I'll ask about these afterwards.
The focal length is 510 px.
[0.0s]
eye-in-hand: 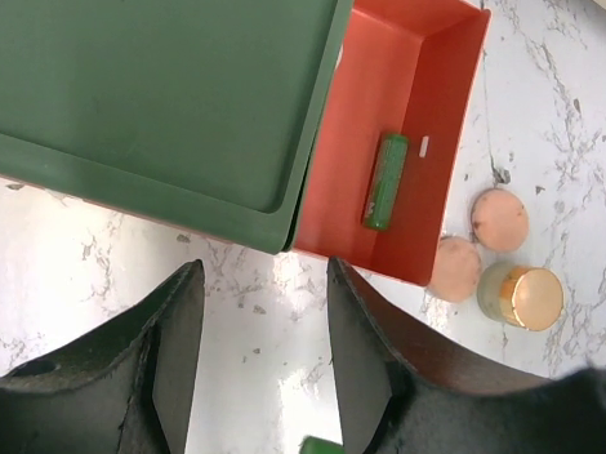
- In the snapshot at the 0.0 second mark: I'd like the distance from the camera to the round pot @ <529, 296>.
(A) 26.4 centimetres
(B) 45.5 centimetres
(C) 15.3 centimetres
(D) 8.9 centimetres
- B
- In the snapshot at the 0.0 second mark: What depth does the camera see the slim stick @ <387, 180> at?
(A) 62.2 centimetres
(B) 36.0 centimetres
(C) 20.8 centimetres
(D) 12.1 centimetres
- B
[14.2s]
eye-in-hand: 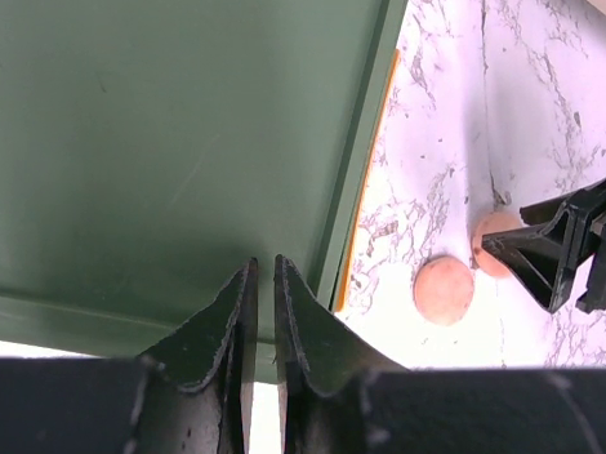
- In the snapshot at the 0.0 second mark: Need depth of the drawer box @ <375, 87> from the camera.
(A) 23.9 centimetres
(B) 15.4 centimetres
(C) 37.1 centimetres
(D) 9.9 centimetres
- C
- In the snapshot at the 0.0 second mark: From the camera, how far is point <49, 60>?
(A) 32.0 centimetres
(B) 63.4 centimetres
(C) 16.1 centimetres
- C
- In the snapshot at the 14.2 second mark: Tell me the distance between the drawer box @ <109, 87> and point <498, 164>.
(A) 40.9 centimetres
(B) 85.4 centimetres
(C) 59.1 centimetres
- A
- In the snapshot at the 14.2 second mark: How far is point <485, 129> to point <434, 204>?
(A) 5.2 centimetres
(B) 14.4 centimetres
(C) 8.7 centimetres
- C
